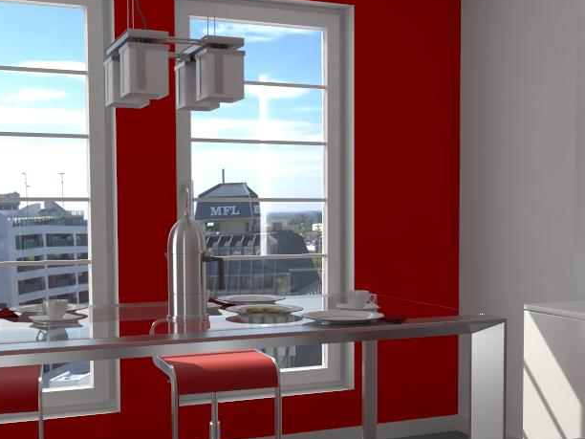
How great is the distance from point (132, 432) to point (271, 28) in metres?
2.24

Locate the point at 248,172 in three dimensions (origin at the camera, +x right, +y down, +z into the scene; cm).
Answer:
(-24, -25, 455)

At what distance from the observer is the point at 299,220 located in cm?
467

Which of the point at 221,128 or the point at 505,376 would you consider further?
the point at 221,128

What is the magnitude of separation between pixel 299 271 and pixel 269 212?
1.21ft

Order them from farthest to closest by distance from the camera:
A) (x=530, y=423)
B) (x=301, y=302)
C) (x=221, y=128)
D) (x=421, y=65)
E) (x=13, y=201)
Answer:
(x=421, y=65) → (x=221, y=128) → (x=13, y=201) → (x=530, y=423) → (x=301, y=302)

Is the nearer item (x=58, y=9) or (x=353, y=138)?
(x=58, y=9)

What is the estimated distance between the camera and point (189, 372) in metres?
2.98

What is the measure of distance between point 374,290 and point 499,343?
2.47 meters

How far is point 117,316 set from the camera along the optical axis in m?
2.31

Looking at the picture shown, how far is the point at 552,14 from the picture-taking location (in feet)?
13.8

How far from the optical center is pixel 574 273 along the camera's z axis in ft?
13.4

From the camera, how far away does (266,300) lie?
268 cm

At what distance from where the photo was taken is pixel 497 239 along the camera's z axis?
4.61 metres

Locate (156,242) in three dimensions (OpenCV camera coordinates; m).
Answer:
(-0.68, 0.12, 4.23)

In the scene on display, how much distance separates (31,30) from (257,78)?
3.84ft

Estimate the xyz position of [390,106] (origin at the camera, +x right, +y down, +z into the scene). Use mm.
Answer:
(545, -625, 4748)

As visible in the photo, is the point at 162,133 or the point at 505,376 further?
the point at 162,133

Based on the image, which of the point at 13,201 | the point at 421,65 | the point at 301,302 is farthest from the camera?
the point at 421,65

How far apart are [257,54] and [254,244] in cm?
101

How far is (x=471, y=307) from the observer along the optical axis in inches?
190

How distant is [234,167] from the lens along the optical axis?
4.52m

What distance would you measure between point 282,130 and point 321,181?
359 millimetres
